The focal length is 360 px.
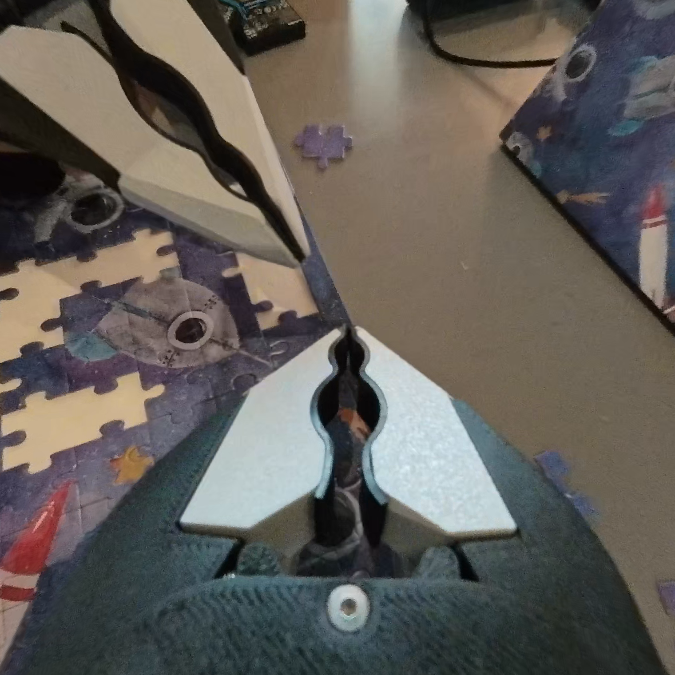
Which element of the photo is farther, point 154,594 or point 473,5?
point 473,5

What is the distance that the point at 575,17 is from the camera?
315 mm

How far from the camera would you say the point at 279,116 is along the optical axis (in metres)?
0.262

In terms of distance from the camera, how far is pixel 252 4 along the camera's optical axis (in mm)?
293

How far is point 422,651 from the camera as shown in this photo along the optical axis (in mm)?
42

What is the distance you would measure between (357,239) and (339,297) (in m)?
0.041

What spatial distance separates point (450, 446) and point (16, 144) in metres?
0.147

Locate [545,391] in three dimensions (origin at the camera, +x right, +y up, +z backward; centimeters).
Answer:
(10.4, -2.8, -17.2)

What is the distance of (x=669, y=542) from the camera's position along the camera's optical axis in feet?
0.463

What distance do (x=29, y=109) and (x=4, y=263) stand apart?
138mm

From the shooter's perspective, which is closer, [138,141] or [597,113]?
[138,141]

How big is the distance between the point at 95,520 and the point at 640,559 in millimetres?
229

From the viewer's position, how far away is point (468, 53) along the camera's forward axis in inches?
11.56

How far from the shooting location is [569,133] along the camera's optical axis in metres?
0.212

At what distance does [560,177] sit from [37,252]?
30.5cm

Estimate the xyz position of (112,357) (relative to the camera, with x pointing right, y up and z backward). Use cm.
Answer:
(-11.1, -1.1, -18.1)

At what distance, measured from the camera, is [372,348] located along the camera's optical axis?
0.381ft

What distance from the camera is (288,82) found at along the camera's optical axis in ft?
0.911

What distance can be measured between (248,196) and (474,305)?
0.410 ft

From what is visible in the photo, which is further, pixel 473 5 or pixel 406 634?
pixel 473 5

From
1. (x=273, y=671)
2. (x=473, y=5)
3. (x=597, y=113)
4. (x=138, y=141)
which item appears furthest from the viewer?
(x=473, y=5)

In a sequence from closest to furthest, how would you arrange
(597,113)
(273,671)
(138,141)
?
(273,671) → (138,141) → (597,113)

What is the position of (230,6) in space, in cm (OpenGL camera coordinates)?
(-7.4, 23.0, -27.3)
